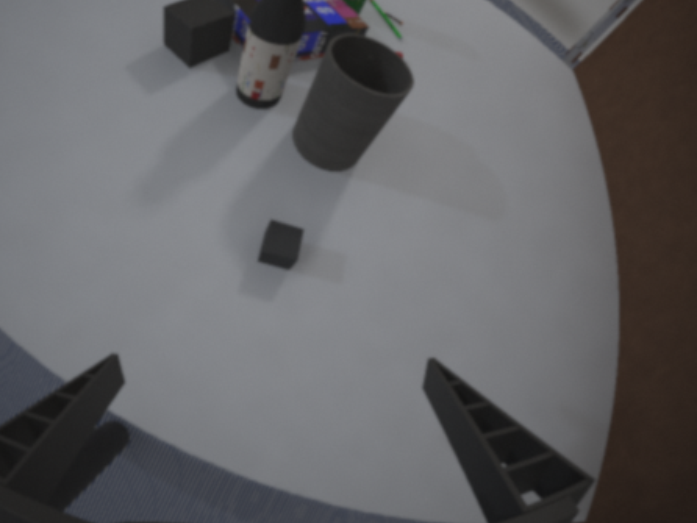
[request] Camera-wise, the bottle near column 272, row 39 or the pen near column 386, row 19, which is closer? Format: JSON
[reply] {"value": "bottle"}
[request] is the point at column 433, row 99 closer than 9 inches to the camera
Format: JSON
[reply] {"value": false}
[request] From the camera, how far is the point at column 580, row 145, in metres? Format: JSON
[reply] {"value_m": 0.631}
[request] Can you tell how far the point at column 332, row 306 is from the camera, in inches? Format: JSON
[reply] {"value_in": 11.6}
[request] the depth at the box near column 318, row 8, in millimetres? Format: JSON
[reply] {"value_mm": 353}
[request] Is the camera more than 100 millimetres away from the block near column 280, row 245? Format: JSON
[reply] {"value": true}
